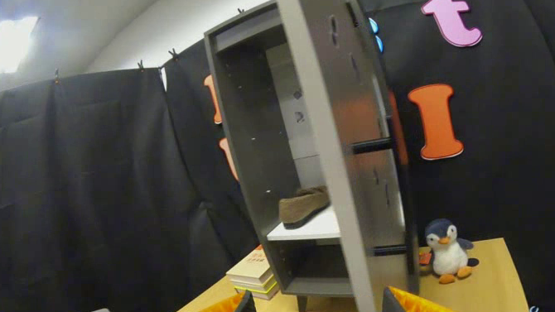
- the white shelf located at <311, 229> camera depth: 60.1 cm
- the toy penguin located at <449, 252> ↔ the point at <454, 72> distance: 65.4 cm
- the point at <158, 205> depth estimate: 124.4 cm
